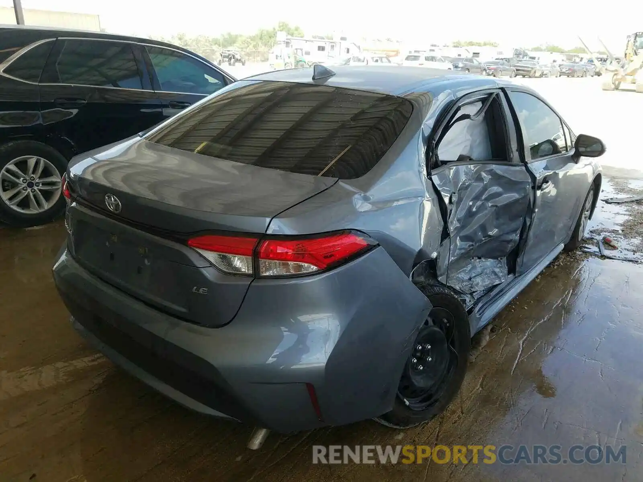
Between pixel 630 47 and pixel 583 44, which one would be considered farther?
pixel 583 44

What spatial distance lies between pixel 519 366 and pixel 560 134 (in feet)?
6.23

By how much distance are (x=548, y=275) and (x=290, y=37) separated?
25.6 m

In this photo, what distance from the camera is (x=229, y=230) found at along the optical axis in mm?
1602

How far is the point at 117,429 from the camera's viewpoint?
2.22 meters

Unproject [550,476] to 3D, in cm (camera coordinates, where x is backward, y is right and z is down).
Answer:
(-215, 101, 104)

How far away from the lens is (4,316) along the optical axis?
121 inches

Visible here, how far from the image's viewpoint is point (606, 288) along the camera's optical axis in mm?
3990

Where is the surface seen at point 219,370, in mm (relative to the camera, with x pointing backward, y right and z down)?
(-1615, -337, 429)

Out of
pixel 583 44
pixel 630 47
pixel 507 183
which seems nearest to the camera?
pixel 507 183

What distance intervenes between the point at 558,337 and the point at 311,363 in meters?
2.30

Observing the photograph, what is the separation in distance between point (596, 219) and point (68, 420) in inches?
227

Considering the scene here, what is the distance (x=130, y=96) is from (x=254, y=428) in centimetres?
395

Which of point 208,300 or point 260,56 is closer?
point 208,300

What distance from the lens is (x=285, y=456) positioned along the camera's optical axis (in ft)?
7.04

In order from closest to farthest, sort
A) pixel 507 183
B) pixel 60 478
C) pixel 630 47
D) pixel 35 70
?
pixel 60 478 < pixel 507 183 < pixel 35 70 < pixel 630 47

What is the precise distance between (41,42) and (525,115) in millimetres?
4144

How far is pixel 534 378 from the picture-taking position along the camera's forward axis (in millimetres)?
2801

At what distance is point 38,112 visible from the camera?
4.35 m

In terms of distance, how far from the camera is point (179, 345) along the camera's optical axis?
1687mm

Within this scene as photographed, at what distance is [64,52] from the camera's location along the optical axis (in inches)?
178

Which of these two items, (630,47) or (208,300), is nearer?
(208,300)

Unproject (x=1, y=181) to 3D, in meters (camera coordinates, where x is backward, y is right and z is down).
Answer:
(-4.30, -2.83, -0.52)
